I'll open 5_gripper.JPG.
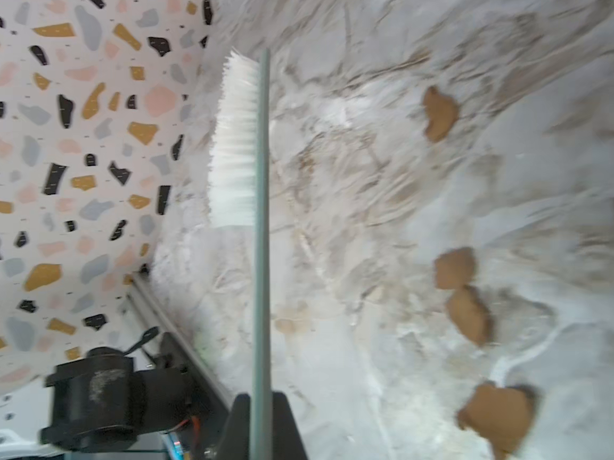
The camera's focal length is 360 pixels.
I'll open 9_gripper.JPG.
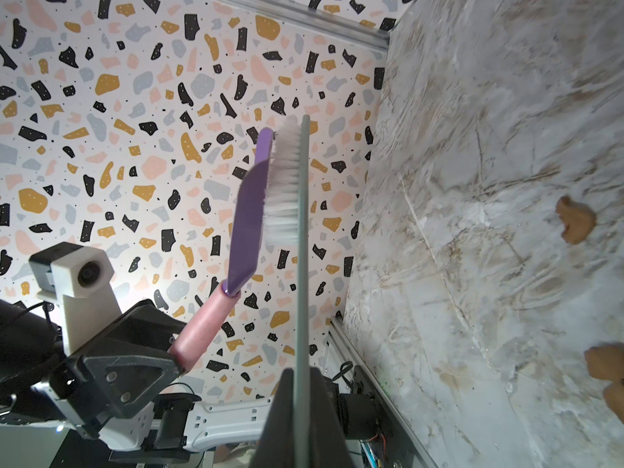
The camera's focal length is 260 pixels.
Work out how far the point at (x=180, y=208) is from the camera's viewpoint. 0.674 m
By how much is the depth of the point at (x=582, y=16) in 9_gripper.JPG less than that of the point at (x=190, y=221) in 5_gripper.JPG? 0.272 m
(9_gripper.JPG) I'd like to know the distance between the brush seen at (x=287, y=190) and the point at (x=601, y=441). 0.276 m
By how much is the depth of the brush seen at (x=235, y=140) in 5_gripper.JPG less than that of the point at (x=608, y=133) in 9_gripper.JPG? 0.094 m
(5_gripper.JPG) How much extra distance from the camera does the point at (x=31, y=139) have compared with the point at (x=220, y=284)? 0.087 m
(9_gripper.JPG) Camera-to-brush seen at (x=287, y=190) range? 0.120 m
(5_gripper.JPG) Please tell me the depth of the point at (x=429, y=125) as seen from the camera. 0.263 m
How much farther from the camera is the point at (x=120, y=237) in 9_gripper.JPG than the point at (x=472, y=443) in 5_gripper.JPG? 0.433 m
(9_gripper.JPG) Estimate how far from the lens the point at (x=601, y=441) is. 0.195 m
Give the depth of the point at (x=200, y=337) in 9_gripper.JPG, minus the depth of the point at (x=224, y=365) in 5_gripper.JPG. -0.206 m
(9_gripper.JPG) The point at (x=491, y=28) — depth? 0.344 m
